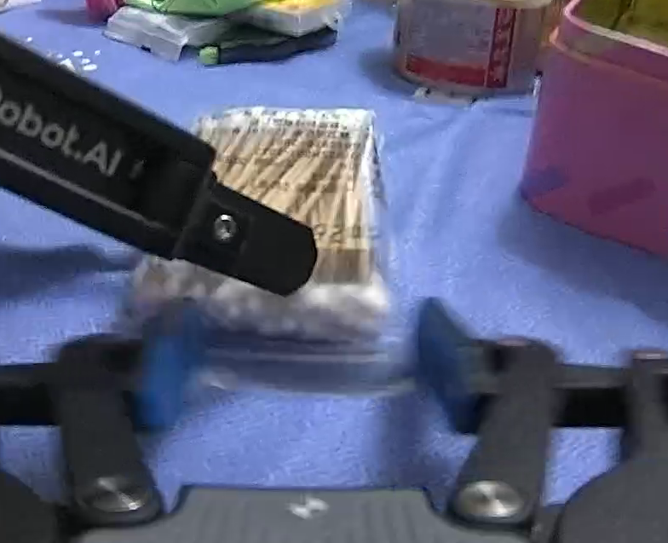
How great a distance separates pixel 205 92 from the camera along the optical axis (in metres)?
0.294

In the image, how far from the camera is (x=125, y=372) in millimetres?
91

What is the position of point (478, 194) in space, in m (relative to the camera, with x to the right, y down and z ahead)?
(0.053, -0.027, 0.229)

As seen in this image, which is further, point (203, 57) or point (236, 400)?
point (203, 57)

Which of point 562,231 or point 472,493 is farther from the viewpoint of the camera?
point 562,231

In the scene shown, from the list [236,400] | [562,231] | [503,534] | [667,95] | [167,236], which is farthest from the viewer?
[562,231]

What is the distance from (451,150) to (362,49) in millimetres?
141

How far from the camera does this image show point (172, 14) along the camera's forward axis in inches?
13.72

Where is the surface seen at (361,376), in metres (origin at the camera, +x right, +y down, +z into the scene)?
(0.006, 0.023, 0.140)

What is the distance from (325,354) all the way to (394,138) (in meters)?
0.147

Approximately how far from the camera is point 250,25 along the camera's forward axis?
34.0 cm

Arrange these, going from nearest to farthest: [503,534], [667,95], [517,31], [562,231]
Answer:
1. [503,534]
2. [667,95]
3. [562,231]
4. [517,31]

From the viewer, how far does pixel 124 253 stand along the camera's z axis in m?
0.193

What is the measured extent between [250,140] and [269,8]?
0.206m

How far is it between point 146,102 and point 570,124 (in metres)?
0.191

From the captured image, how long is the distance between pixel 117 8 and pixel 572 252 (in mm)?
321

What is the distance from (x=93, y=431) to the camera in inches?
2.75

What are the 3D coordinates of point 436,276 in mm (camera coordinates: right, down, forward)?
(31, 2, 193)

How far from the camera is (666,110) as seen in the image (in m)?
0.175

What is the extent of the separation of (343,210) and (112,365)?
0.063 m

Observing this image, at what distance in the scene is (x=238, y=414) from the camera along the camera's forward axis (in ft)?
0.470

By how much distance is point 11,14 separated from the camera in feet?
1.297

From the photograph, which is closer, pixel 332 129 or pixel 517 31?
pixel 332 129
